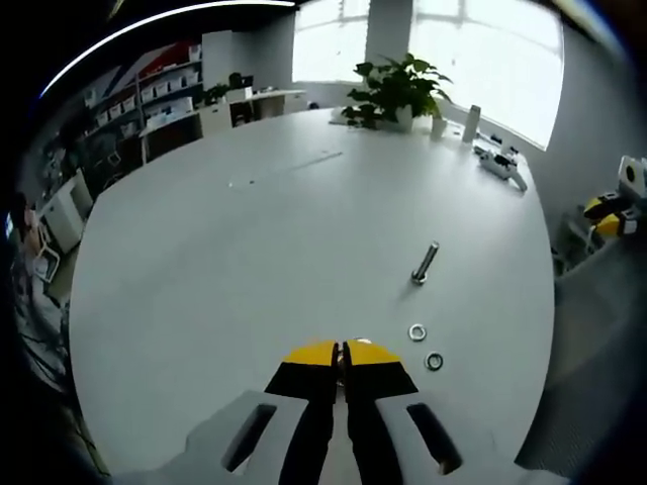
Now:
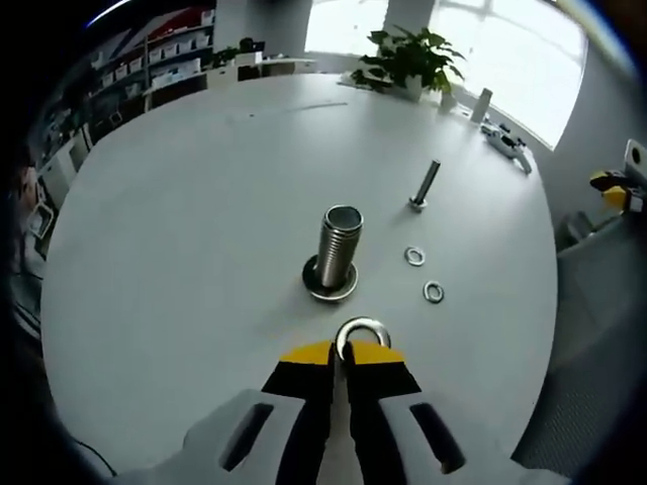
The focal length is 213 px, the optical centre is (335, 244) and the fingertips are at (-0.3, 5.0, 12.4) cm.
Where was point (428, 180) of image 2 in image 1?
[428, 259]
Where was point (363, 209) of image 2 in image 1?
[369, 284]
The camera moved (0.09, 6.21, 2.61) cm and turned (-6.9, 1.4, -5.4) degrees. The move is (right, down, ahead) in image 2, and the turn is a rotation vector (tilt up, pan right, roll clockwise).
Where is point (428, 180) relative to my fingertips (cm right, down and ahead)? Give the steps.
Same point in image 1: (428, 259)
Lens distortion: too large to triangulate
Estimated depth ≈ 19.0 cm
Right of the camera ≈ 9.1 cm
Down from the camera ≈ -6.3 cm
From the fingertips = (right, down, depth) - fingertips = (9.1, -6.3, 19.0) - (-0.3, 5.0, 12.4) = (9.4, -11.3, 6.6) cm
Is that point where the fingertips would close? no
